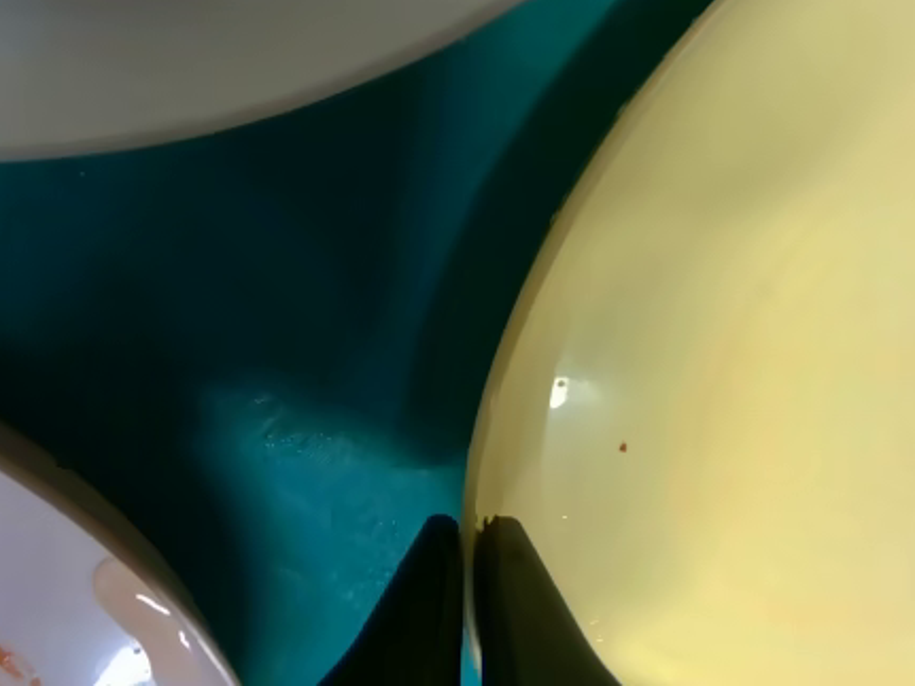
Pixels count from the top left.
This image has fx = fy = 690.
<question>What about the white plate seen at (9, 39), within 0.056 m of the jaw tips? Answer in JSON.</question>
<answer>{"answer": false}</answer>
